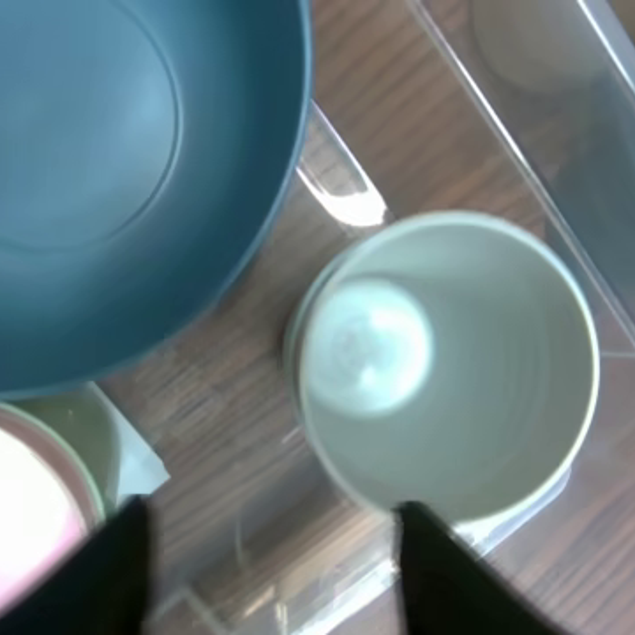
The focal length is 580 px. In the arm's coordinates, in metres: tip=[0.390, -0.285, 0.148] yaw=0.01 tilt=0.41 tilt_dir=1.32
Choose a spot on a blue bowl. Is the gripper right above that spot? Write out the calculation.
Blue bowl: at (4, 161)
Spot straight below the gripper: (239, 377)
Offset right in the picture ≈ -0.083 m
Offset up in the picture ≈ 0.082 m
Picture right, in the arm's axes = (cos(yaw), sin(yaw)) = (cos(0.01), sin(0.01)) = (1.000, 0.010)
Picture up, in the arm's axes = (-sin(yaw), cos(yaw)) = (-0.010, 1.000)
Move = offset right × picture right + offset up × picture up = -0.083 × (1.000, 0.010) + 0.082 × (-0.010, 1.000) = (-0.084, 0.081) m
Target = tip + move = (0.390, -0.285) + (-0.084, 0.081) = (0.306, -0.204) m
Length of the move = √((-0.084)² + 0.081²) = 0.117 m
Lined up (within 0.02 m)? 0.117 ≥ 0.02, so no
